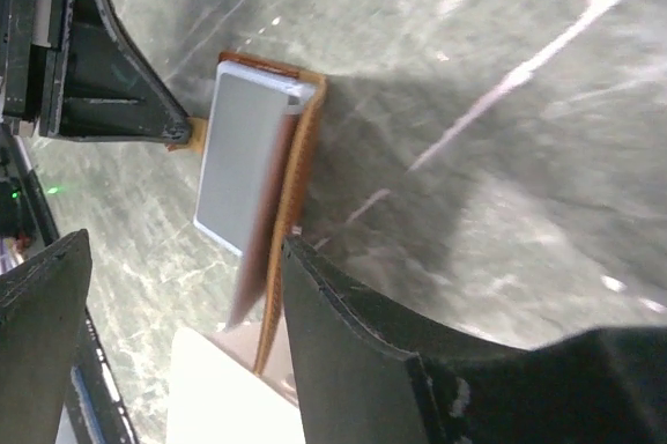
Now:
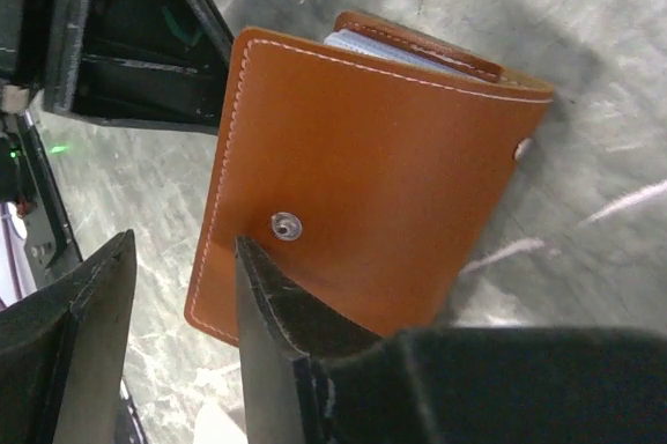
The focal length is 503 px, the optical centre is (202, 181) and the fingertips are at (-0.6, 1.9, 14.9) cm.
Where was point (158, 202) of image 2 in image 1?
[141, 216]
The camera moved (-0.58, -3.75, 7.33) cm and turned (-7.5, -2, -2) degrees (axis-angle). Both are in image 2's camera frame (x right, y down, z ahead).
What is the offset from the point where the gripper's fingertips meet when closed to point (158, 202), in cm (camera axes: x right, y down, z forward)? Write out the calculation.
Match in image 1: (141, 216)
Lens distortion: small
Without the rotation = (141, 216) rotated by (7.5, 2, 2) degrees = (159, 148)
Disparity in y = 148 − 202 = -54 px
Pixels from centre = 148 − 181 = -33 px
Depth = (focal length × move down − pixels from centre × move ahead) / disparity = (503 × (-3.75) − (-33) × 7.33) / (-54) = (-1886.25 − (-241.89)) / (-54) = -1644.36 / (-54) = 30.5 cm
Right of the camera = (x − centre x) × depth / focal length = (158 − 202) × 30.5 / 503 = -2.7 cm
Down from the camera = (y − centre y) × depth / focal length = (202 − 181) × 30.5 / 503 = 1.3 cm
Offset = (right, down, depth) − fingertips = (-2.7, 1.3, 30.5) − (-0.6, 1.9, 14.9) = (-2.1, -0.6, 15.6) cm
Would closing now pinch that exact spot? no
